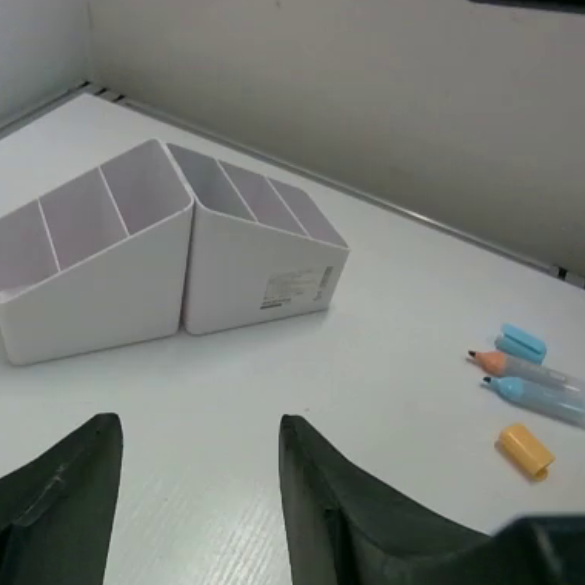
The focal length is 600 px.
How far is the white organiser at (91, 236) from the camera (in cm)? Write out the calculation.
Physical size ≈ 13.5 cm
Edges: (78, 177), (112, 345)
Size in pixels = √((112 - 78)² + (345 - 177)²) = 171 px
Distance = focal length · physical size / size in pixels = 600 · 13.5 / 171 = 47.4 cm
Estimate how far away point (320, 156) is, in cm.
77.8
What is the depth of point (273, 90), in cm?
74.9
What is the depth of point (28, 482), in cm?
9.9
